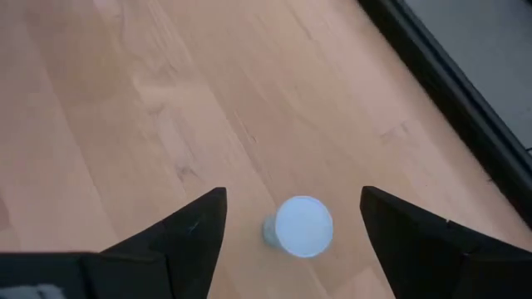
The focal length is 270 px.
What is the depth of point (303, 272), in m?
0.156
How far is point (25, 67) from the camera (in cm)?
18.0
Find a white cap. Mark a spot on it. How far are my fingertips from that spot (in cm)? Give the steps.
Where the fingertips would meet: at (292, 196), depth ≈ 10.9 cm
White cap: at (303, 226), depth ≈ 10.6 cm
Forward = object depth - fingertip depth = 10.6 - 10.9 = -0.3 cm
Right of the fingertips ≈ 0.4 cm
Down from the fingertips ≈ 1.1 cm
Straight-line distance = sqrt(forward^2 + right^2 + down^2) = sqrt((-0.3)^2 + 0.4^2 + 1.1^2) = 1.2 cm
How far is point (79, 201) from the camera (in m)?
0.156
